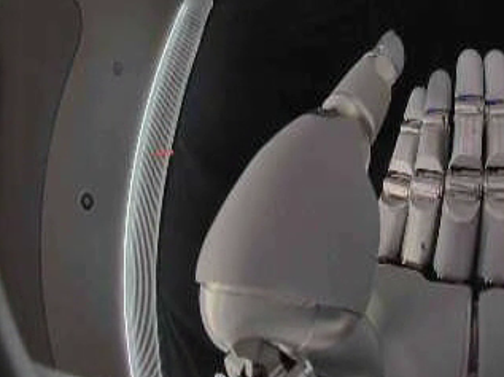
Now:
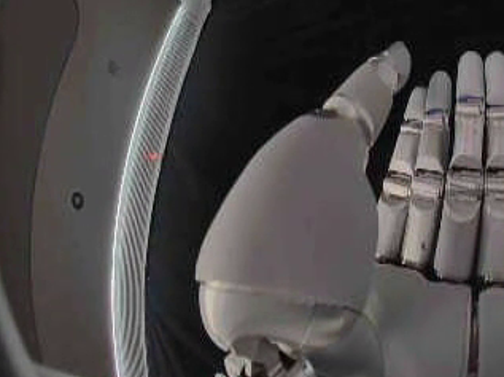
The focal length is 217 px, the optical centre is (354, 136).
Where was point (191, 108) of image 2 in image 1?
[197, 105]
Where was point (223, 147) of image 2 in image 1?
[229, 140]
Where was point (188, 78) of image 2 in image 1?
[193, 75]
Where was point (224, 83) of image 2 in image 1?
[229, 77]
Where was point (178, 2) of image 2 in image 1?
[180, 0]
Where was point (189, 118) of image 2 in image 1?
[195, 114]
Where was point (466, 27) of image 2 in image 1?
[469, 7]
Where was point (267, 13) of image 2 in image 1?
[270, 5]
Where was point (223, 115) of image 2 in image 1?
[229, 108]
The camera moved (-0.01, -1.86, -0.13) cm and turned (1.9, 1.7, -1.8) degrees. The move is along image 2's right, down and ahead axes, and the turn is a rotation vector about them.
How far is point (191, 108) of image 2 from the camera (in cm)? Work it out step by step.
Same point in image 1: (197, 105)
Lens distortion: too large to triangulate
Depth ≈ 133.5 cm
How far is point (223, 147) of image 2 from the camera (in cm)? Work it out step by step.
Same point in image 1: (229, 140)
Lens distortion: too large to triangulate
Depth ≈ 105.8 cm
